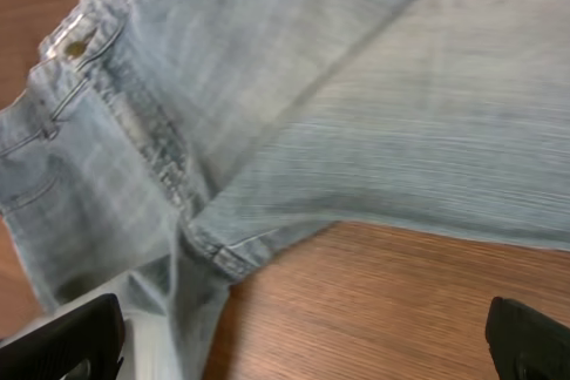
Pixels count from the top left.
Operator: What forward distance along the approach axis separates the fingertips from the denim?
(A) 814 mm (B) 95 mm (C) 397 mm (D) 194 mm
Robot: D
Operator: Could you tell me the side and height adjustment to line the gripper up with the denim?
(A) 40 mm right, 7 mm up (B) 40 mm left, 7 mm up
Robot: B
